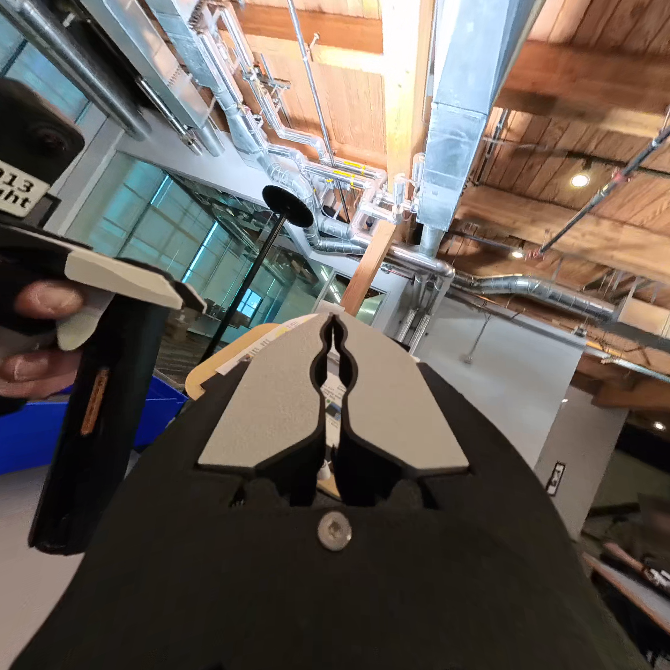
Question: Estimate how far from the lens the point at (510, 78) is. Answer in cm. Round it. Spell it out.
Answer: one hundred seventy-seven centimetres

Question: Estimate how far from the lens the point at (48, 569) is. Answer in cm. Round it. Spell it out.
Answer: twenty-seven centimetres

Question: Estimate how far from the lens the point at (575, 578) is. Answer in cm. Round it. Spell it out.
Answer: five centimetres

